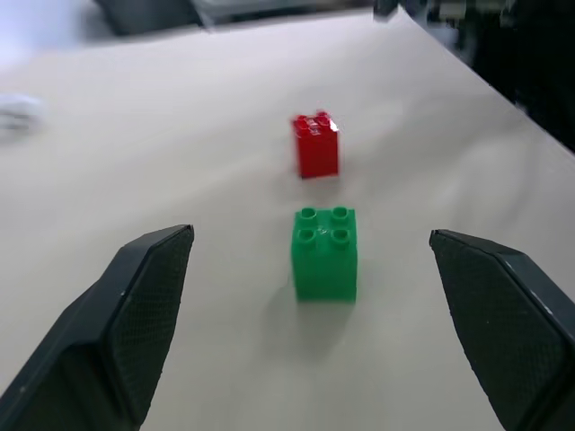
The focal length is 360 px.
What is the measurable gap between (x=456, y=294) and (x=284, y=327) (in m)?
0.10

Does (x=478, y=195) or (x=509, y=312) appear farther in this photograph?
(x=478, y=195)

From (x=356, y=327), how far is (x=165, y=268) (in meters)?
0.12

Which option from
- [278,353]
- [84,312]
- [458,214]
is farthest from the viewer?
[458,214]

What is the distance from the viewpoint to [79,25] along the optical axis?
0.88 meters

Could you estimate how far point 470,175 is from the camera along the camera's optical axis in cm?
25.7

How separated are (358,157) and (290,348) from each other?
0.18 metres

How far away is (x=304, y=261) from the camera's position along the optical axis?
16.8 centimetres

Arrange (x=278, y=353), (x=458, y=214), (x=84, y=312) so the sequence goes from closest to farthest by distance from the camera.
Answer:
(x=84, y=312), (x=278, y=353), (x=458, y=214)

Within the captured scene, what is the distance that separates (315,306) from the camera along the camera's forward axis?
0.600ft

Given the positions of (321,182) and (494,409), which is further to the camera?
(321,182)

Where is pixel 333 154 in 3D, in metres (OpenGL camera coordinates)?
(0.034, 0.046, -0.264)

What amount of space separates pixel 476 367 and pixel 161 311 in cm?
7.1

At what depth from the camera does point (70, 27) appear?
859 mm

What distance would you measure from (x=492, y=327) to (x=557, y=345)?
0.01 meters

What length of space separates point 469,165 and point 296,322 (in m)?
0.18

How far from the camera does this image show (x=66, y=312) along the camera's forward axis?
62mm

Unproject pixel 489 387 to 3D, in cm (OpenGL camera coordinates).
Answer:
(4.3, -3.6, -7.4)

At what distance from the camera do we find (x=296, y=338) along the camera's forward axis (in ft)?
0.56

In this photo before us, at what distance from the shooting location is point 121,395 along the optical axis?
2.42 inches

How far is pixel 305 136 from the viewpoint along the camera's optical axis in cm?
25.4

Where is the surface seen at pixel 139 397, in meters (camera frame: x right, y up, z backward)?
(-0.028, -0.034, -0.066)
